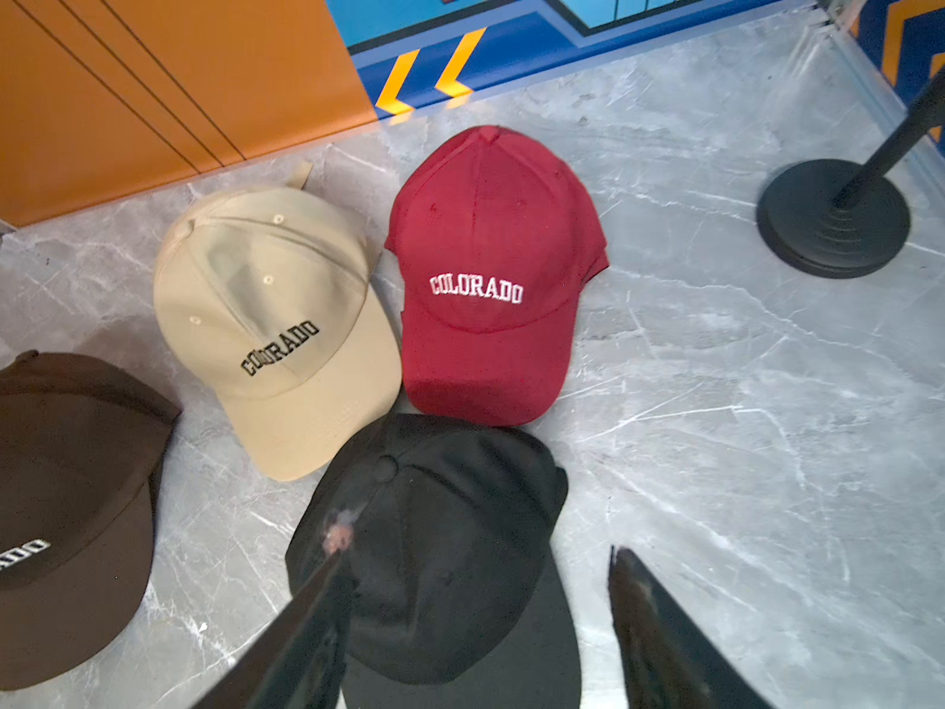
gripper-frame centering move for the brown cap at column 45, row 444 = left 348 mm, down 118 mm
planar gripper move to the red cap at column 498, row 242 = right 12 mm, up 17 mm
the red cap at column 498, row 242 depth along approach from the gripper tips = 248 mm
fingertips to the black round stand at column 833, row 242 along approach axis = 286 mm
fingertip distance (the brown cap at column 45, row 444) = 411 mm
